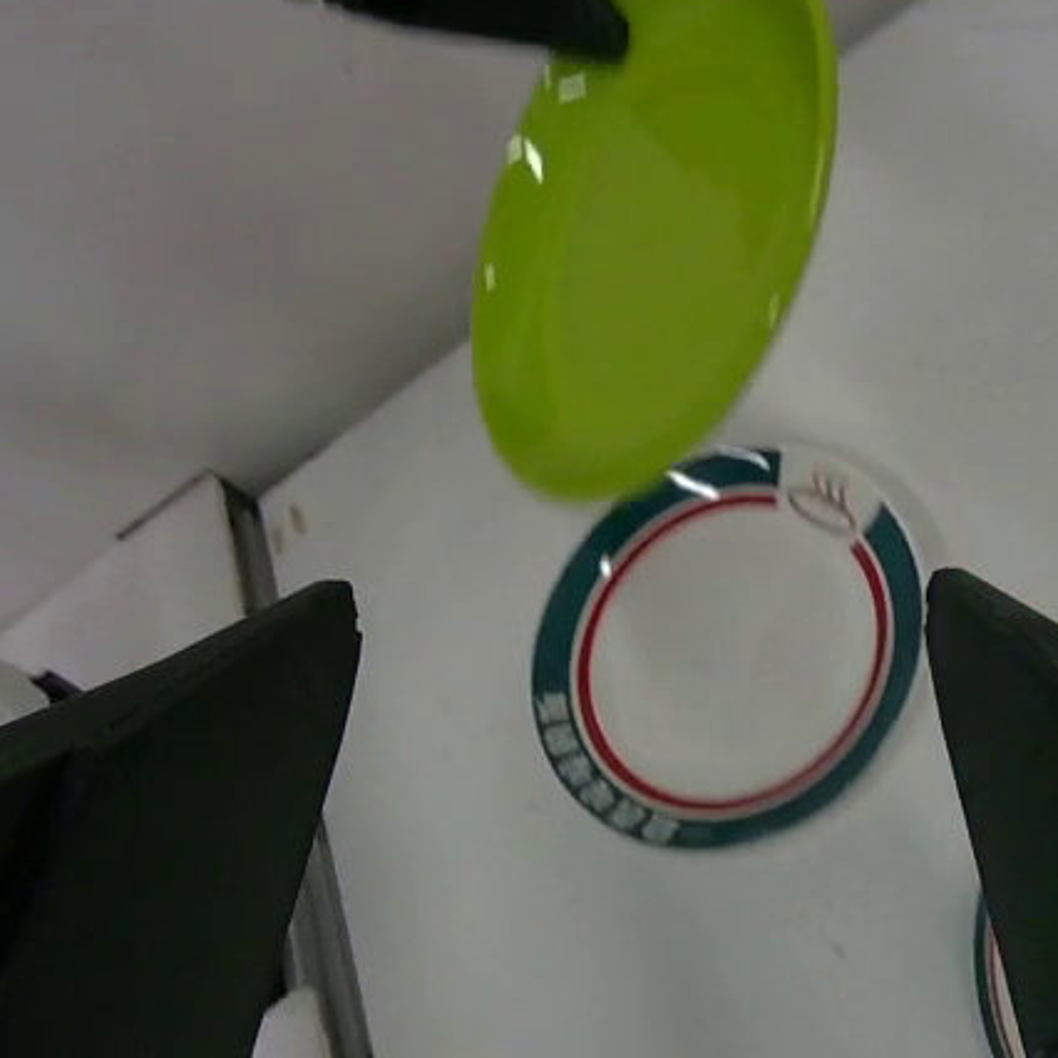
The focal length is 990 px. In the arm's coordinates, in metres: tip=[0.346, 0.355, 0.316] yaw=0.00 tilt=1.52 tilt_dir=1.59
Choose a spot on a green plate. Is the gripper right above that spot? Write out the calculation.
Green plate: pixel (656, 207)
Spot straight below the gripper: (979, 947)
Error right in the picture ≈ -0.013 m
Error up in the picture ≈ 0.135 m
Picture right, in the arm's axes = (cos(yaw), sin(yaw)) = (cos(0.00), sin(0.00)) = (1.000, 0.000)
Picture up, in the arm's axes = (-sin(yaw), cos(yaw)) = (0.000, 1.000)
Move = error right * picture right + error up * picture up = -0.013 * (1.000, 0.000) + 0.135 * (0.000, 1.000) = (-0.013, 0.135) m
Goal = tip + move = (0.346, 0.355) + (-0.013, 0.135) = (0.333, 0.490) m
Length of the move = sqrt((-0.013)^2 + 0.135^2) = 0.136 m
Lined up (within 0.02 m)? 0.136 >= 0.02, so no
